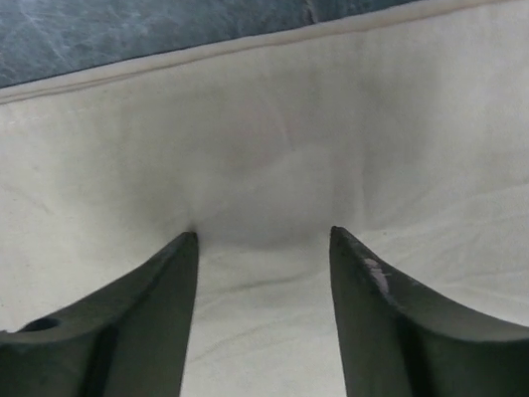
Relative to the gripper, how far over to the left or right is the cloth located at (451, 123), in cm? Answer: right 6.4
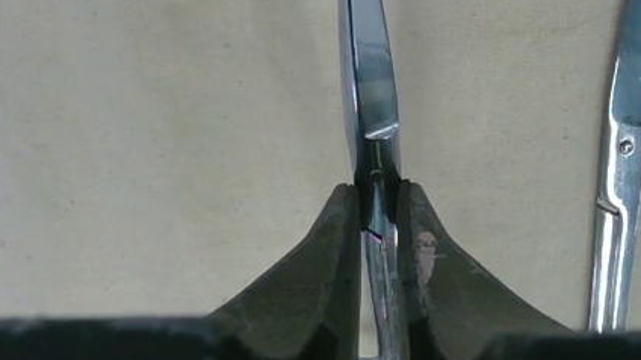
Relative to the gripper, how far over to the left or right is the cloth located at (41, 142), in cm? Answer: left 9.5
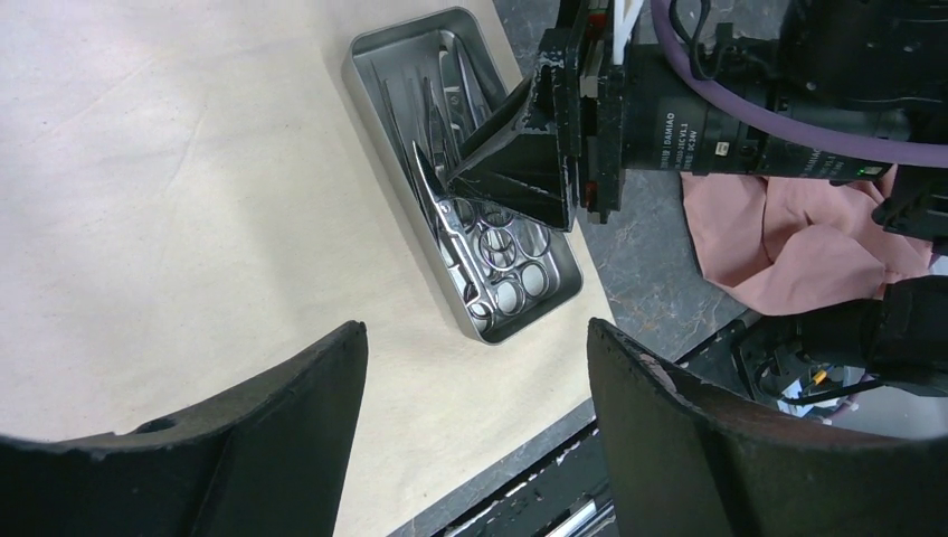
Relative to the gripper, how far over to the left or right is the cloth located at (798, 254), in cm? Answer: right 28.1
